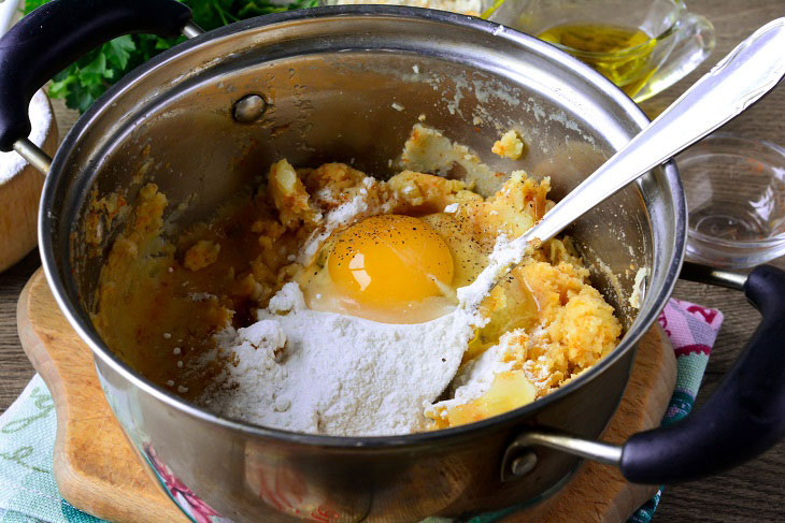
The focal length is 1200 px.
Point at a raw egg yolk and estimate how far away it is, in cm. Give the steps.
Pixel: (390, 261)
Endpoints: (328, 262), (452, 261)
Size in pixels = sqrt((452 - 328)^2 + (262 - 261)^2) = 124 px
True size: about 4.0 cm
Distance = focal length * true size / size in pixels = 1200 * 4.0 / 124 = 38.7 cm
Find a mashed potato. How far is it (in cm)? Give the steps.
Pixel: (300, 242)
Endpoints: (106, 267), (610, 306)
Size in pixels = sqrt((610 - 106)^2 + (306 - 267)^2) = 506 px
True size: about 16.3 cm
Distance = focal length * true size / size in pixels = 1200 * 16.3 / 506 = 38.7 cm
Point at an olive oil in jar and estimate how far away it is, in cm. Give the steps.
Pixel: (609, 51)
Endpoints: (550, 28), (655, 70)
Size in pixels = sqrt((655 - 550)^2 + (70 - 28)^2) = 113 px
True size: about 4.5 cm
Distance = focal length * true size / size in pixels = 1200 * 4.5 / 113 = 47.8 cm
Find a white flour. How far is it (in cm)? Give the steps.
Pixel: (340, 371)
Endpoints: (230, 375), (458, 364)
Size in pixels = sqrt((458 - 230)^2 + (375 - 364)^2) = 228 px
True size: about 6.9 cm
Distance = focal length * true size / size in pixels = 1200 * 6.9 / 228 = 36.3 cm
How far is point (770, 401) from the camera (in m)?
0.280
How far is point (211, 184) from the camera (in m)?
0.404
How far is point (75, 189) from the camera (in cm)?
33.8
